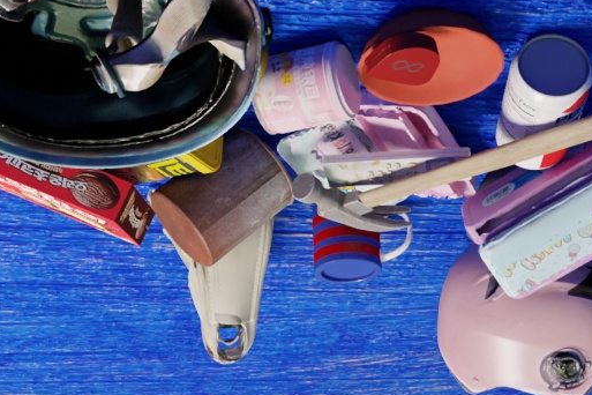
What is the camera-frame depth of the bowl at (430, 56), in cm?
88.3
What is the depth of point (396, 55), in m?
0.828
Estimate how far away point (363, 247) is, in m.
1.142
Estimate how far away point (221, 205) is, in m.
0.954
